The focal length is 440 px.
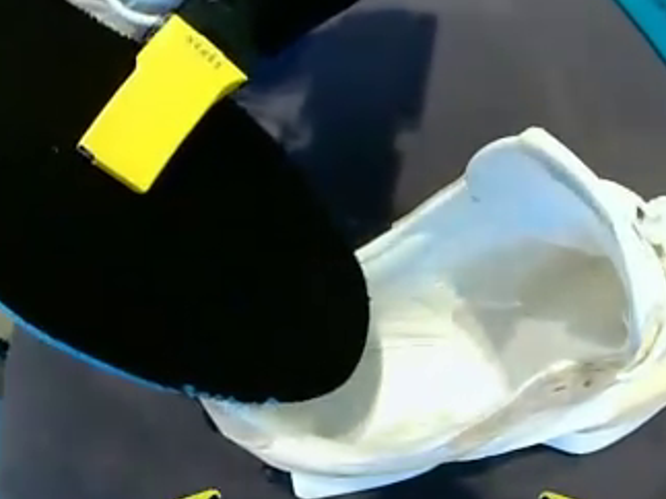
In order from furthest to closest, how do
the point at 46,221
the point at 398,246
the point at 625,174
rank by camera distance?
1. the point at 625,174
2. the point at 398,246
3. the point at 46,221

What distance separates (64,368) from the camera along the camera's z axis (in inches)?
11.07

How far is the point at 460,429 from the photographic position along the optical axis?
0.121 metres

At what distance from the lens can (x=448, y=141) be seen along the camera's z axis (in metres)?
0.308

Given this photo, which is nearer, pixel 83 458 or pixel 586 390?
pixel 586 390

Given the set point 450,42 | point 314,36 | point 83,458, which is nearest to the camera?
point 83,458

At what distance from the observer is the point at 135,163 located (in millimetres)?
94

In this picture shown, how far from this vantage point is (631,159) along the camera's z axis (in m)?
0.273

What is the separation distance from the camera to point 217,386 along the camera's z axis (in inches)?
3.76

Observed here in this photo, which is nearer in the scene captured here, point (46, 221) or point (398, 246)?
point (46, 221)

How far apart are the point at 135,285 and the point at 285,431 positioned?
7.4cm

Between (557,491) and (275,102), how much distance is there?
14.18 inches

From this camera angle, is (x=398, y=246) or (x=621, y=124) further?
(x=621, y=124)

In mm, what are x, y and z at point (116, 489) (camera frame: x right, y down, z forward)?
(-148, 146, 226)

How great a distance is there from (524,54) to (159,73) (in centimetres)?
36.4

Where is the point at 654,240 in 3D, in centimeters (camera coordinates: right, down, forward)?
(13.1, -1.1, 14.5)

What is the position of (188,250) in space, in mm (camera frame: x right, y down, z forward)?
(-35, -1, 101)

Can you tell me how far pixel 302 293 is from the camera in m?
0.122

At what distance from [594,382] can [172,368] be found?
0.403 ft

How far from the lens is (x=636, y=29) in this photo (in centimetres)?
36.3

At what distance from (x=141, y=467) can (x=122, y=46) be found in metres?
0.239

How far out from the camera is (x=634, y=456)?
0.574 feet

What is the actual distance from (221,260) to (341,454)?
7.7cm
